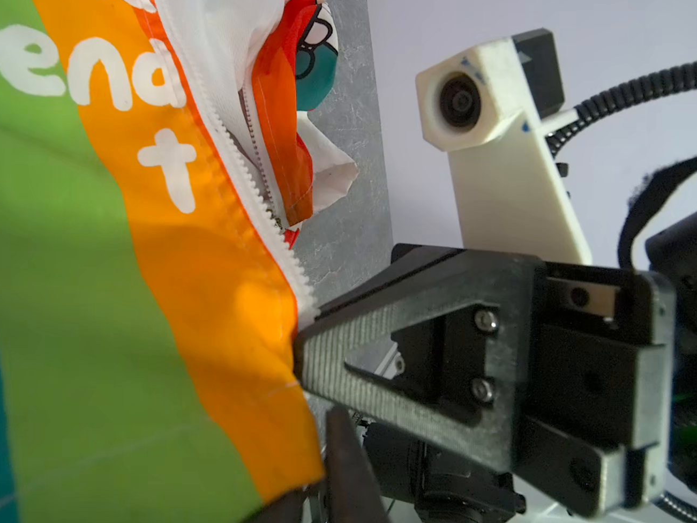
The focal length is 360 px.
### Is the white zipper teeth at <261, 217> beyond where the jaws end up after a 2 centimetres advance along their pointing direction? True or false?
True.

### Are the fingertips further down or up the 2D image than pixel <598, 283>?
Down.

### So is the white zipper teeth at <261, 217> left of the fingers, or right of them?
Left.

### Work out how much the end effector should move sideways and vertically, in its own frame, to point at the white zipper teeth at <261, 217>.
1.5 centimetres to the left and 3.4 centimetres up.

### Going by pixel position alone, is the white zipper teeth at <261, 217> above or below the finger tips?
Above.

